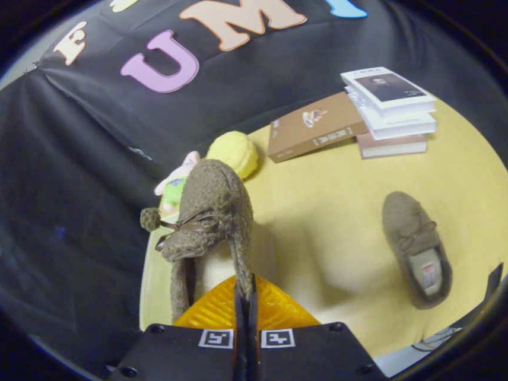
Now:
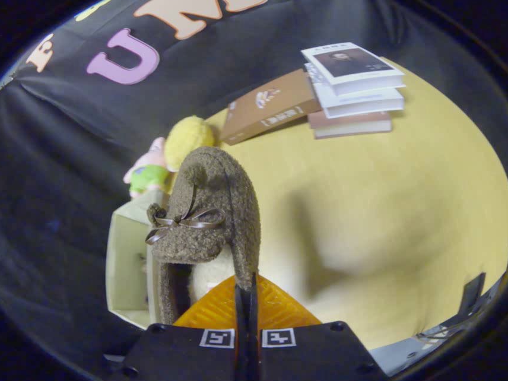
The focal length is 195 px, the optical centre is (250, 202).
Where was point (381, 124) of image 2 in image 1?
[418, 146]
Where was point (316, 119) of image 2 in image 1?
[363, 140]
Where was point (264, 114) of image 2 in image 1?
[316, 133]
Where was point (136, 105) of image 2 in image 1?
[168, 116]
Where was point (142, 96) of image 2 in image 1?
[174, 107]
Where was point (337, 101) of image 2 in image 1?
[384, 124]
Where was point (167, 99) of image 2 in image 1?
[200, 113]
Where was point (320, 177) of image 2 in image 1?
[372, 193]
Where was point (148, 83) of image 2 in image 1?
[183, 94]
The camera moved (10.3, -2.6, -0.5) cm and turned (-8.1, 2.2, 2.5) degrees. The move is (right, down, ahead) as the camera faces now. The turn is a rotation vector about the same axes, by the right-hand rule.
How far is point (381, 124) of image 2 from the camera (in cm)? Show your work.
Same point in image 1: (418, 146)
Lens distortion: too large to triangulate
Depth by eye ~ 29.4 cm
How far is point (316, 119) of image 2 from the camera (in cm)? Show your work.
Same point in image 1: (363, 140)
Lens distortion: too large to triangulate
Depth by eye ~ 36.4 cm
